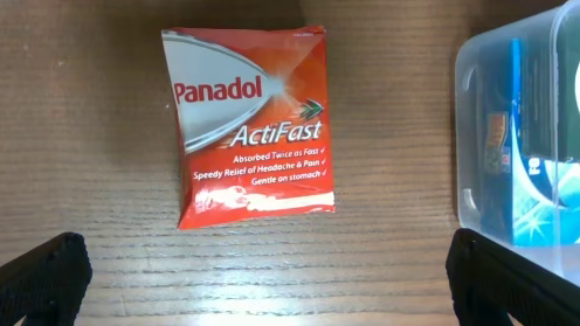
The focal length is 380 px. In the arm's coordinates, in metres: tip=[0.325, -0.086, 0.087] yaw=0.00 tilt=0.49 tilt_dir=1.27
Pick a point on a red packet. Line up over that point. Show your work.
Red packet: at (247, 74)
Spot straight below the gripper: (233, 201)
Offset right in the image ≈ 0.005 m
Offset up in the image ≈ 0.052 m
Image right, in the arm's axes = (cos(yaw), sin(yaw)) = (cos(0.00), sin(0.00)) = (1.000, 0.000)
Image up, in the arm's axes = (-sin(yaw), cos(yaw)) = (0.000, 1.000)
Move = offset right × image right + offset up × image up = 0.005 × (1.000, 0.000) + 0.052 × (0.000, 1.000) = (0.005, 0.052) m
Target = tip + move = (0.325, -0.086) + (0.005, 0.052) = (0.330, -0.034) m
Distance to move = √(0.005² + 0.052²) = 0.052 m
Lined up already (within 0.02 m)? 0.052 ≥ 0.02, so no
